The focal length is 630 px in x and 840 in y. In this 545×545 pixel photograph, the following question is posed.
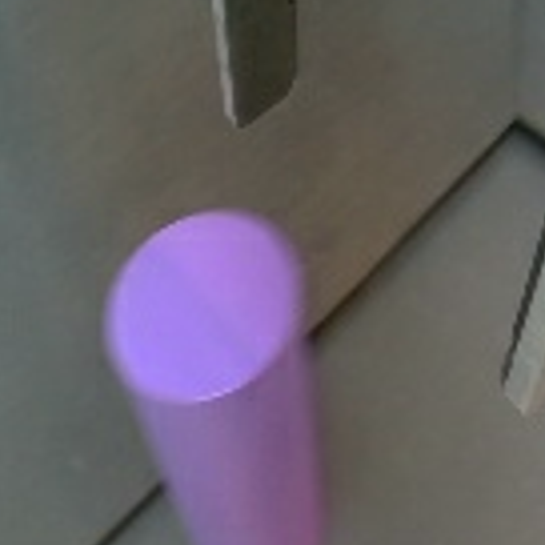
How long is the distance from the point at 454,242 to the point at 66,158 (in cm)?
17.8

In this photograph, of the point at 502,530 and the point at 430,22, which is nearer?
the point at 502,530

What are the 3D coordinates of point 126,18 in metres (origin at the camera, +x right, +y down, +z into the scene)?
(-0.055, -0.072, 0.252)

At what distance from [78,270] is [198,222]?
7.5cm

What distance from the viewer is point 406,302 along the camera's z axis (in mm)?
289

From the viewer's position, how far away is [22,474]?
0.747 ft

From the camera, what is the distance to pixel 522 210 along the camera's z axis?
31.1cm

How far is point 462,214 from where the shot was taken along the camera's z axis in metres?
0.314

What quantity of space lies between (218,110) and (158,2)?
3.8 centimetres

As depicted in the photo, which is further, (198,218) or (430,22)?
(430,22)

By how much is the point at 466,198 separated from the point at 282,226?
10.7 cm

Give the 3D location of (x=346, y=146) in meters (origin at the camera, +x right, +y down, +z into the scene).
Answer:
(0.034, -0.043, 0.289)

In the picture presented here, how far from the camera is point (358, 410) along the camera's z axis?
0.859ft

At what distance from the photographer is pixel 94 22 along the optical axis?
24.7 cm

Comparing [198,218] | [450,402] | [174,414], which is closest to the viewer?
[174,414]

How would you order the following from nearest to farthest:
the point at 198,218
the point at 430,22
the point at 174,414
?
the point at 174,414, the point at 198,218, the point at 430,22

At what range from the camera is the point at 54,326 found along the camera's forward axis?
23.5 cm

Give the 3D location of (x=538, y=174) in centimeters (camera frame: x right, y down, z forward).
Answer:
(14.1, -3.9, 32.3)

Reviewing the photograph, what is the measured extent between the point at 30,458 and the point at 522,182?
0.824 feet

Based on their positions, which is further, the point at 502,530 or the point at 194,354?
the point at 502,530

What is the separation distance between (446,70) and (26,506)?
24.0 cm

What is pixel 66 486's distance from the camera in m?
0.233

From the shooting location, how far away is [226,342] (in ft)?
0.526
